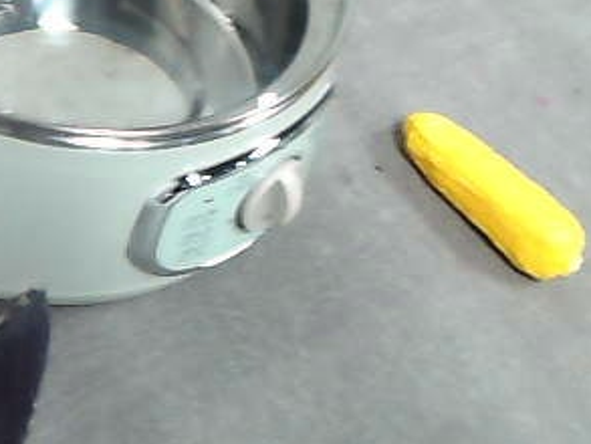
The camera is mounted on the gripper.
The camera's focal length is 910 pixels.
- What's the as-the-crow-flies distance from point (3, 164) to point (79, 336)?
A: 5.0in B: 0.8in C: 1.4in D: 2.7in
- A
- please estimate depth for point (408, 107)
A: 11.1in B: 23.6in C: 50.2in
- B
- Estimate the distance from the camera to point (464, 394).
A: 35.3in B: 64.9in C: 119.2in D: 19.2in
- D
- Estimate the distance from the camera to point (79, 336).
A: 37.4in B: 17.7in
- B
- Tell me the distance from the viewpoint to point (224, 265).
A: 9.0in B: 90.0in C: 41.8in D: 19.4in
- D
- What depth would a depth sensor at the camera report for point (408, 245)?
A: 40.3in B: 21.0in
- B
